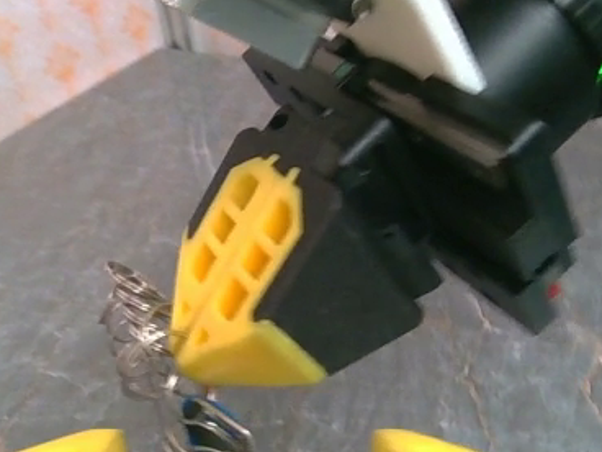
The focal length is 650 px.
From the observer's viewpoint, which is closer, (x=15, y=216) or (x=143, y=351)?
(x=143, y=351)

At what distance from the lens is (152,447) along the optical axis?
36.1 cm

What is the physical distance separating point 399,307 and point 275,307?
0.135 feet

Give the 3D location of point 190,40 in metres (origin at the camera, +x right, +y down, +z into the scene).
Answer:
(-0.162, -0.273, 0.931)

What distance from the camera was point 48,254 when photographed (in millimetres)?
518

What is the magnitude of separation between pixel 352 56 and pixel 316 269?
6.3 centimetres

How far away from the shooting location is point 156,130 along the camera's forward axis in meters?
0.686

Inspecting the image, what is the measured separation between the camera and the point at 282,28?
0.137 m

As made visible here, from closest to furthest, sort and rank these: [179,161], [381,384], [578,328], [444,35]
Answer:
[444,35] → [381,384] → [578,328] → [179,161]

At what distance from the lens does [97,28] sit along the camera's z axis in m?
0.820

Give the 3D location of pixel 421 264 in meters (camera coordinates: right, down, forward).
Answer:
(0.034, 0.011, 0.186)

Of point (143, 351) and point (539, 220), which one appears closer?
point (539, 220)

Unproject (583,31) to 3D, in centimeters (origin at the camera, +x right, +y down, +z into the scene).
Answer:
(7.1, -4.9, 16.9)

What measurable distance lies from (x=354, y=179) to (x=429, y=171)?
23 millimetres

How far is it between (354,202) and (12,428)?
0.315 meters

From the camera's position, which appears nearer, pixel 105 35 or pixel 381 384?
pixel 381 384

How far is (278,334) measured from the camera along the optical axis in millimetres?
163

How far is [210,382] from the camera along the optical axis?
7.23 inches

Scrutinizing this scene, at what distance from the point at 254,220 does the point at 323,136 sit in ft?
0.095

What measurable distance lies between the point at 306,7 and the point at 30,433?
1.105 feet

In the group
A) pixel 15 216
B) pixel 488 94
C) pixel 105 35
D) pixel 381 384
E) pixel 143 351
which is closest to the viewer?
pixel 488 94

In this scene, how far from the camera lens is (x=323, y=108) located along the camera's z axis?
17.3 centimetres

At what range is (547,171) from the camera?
0.474 ft
